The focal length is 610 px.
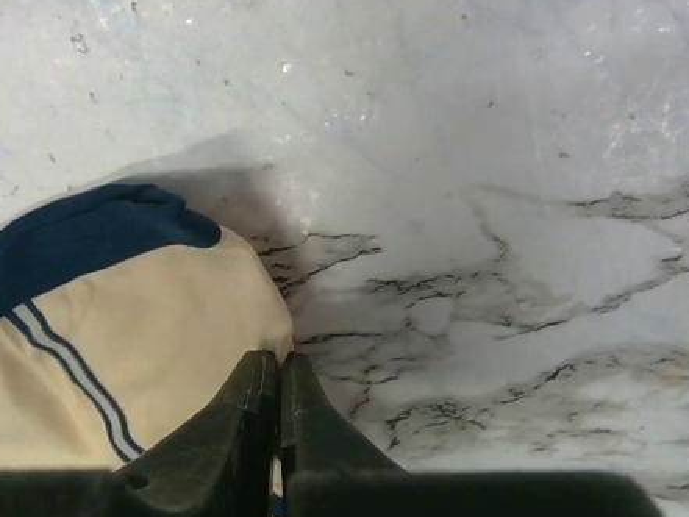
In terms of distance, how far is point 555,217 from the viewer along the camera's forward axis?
4.91 inches

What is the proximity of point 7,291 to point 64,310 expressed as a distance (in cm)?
1.7

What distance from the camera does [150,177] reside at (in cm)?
13.9

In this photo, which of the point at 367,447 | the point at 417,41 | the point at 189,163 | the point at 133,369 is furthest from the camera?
the point at 133,369

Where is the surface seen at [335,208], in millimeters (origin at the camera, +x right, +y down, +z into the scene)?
(-2, -11, 133)

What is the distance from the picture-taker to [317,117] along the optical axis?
12.5cm

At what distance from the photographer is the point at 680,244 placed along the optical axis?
0.122 meters

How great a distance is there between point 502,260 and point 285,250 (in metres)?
0.048

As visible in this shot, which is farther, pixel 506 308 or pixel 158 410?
pixel 158 410

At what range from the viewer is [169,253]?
0.145m

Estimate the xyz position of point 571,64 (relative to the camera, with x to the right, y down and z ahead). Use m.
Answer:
(0.040, -0.034, 0.112)

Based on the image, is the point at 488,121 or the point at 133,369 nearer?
the point at 488,121

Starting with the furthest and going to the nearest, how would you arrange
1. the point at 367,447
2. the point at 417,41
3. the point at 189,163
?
the point at 189,163, the point at 417,41, the point at 367,447

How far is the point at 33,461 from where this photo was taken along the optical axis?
0.634 feet

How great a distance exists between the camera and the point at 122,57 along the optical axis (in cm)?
12.7

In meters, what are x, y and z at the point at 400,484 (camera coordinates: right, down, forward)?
(0.003, 0.012, 0.032)

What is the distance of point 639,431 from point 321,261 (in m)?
0.084

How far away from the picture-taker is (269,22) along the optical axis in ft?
0.388

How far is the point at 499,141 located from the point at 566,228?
0.023 metres

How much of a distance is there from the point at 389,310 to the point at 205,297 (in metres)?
0.045

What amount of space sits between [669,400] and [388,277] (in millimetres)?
68

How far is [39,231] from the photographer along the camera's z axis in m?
0.148

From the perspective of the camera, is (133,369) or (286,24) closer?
(286,24)
